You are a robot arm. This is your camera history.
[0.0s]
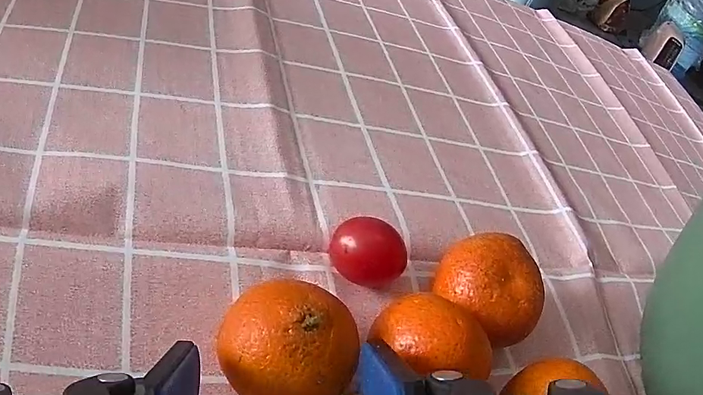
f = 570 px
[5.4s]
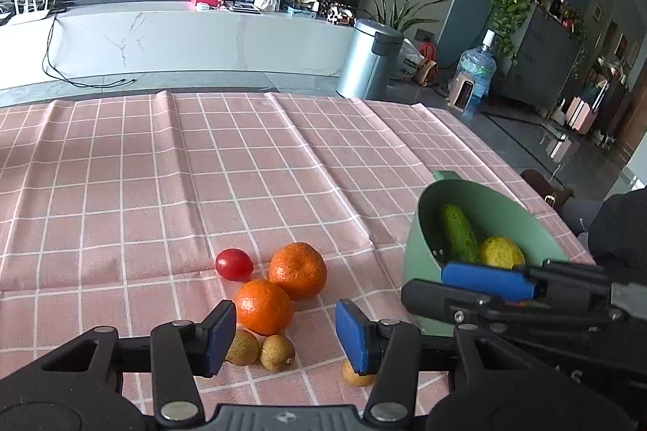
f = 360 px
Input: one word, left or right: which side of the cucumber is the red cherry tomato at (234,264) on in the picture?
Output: left
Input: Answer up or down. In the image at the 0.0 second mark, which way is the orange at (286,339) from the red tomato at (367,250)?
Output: down
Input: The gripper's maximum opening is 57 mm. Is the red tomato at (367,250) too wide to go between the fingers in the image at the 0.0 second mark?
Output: no
